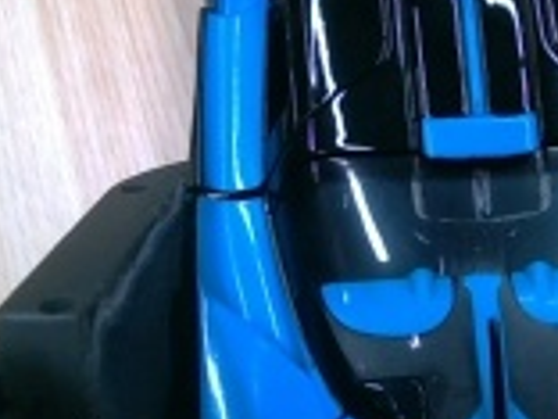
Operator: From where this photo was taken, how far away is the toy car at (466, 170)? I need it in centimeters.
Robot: 7.6 cm.
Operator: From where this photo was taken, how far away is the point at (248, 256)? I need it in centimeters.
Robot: 8.0 cm.
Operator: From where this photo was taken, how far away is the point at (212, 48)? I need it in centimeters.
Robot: 8.7 cm.
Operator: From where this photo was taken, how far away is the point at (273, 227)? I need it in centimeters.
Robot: 8.1 cm.
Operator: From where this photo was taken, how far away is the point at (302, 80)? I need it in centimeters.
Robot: 8.3 cm.
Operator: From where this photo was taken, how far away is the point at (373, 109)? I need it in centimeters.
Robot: 8.0 cm.
